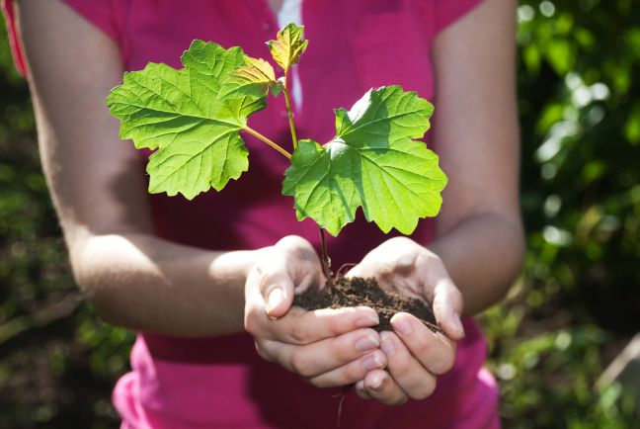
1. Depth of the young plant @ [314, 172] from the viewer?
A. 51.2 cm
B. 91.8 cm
B
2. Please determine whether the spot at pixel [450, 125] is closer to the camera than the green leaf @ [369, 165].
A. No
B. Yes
A
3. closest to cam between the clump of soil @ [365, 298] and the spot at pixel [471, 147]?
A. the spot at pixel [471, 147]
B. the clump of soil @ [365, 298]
B
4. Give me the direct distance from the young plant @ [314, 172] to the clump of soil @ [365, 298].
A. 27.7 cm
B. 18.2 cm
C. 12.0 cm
C
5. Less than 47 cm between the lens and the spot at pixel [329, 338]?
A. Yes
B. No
B
